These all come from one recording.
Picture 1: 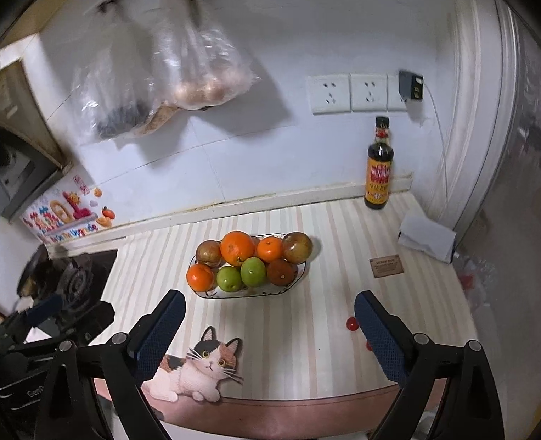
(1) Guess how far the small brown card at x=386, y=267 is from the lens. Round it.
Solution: about 41 cm
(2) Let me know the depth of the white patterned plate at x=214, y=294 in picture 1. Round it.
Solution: about 44 cm
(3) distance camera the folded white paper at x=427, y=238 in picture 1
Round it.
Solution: about 41 cm
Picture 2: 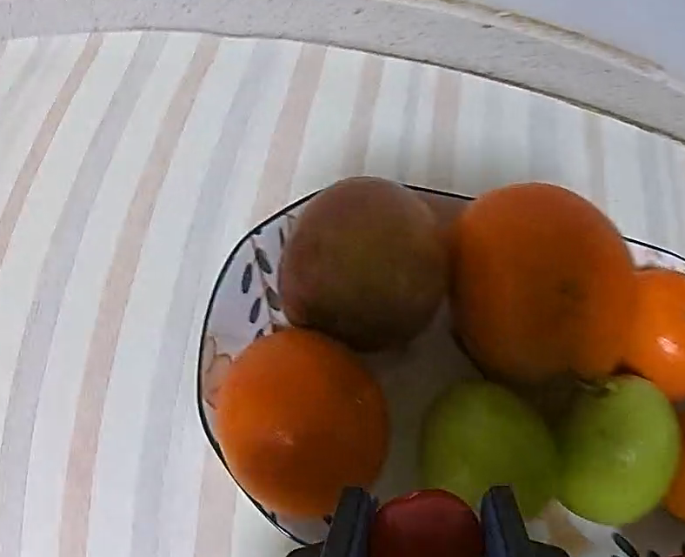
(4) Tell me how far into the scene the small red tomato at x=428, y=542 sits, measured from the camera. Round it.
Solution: about 10 cm
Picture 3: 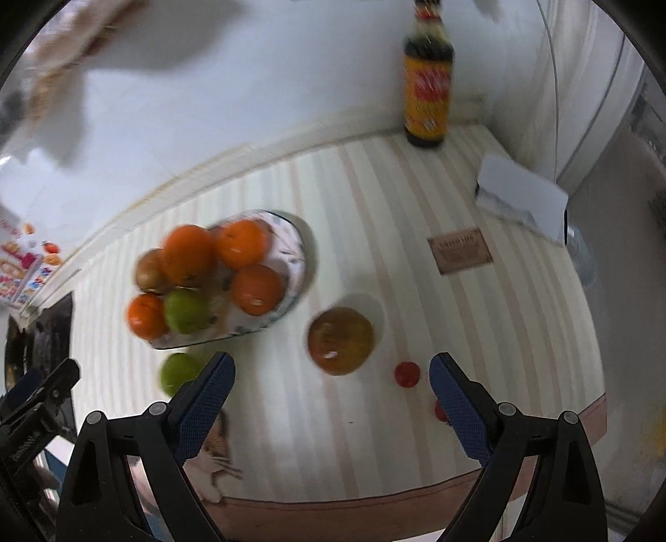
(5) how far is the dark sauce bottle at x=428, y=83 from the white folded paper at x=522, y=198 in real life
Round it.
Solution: about 19 cm
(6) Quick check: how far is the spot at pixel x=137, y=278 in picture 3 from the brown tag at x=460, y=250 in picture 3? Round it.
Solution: about 40 cm
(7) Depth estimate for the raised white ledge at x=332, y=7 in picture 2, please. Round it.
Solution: about 27 cm
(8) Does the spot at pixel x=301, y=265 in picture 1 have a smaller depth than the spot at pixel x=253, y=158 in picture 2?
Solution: nope
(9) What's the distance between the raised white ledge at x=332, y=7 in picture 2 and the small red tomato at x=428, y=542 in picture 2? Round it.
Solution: about 27 cm
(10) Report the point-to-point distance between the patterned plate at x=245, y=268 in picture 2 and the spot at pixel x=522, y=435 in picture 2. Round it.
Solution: about 12 cm
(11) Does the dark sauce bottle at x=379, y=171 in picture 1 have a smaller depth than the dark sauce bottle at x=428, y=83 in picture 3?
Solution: nope
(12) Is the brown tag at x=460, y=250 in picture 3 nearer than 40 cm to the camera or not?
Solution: yep
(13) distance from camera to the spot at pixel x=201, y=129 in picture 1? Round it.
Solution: about 44 cm
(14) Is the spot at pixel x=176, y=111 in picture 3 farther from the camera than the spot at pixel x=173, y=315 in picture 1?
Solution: yep
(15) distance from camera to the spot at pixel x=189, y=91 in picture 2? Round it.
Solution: about 28 cm
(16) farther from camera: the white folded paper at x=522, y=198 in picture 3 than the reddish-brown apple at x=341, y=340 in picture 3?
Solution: yep
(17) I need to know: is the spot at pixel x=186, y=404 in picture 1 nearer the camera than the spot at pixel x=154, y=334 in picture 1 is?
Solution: nope
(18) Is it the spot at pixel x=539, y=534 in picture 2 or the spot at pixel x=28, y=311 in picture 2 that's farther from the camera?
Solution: the spot at pixel x=28, y=311 in picture 2
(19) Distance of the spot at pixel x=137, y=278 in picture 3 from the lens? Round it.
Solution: about 27 cm
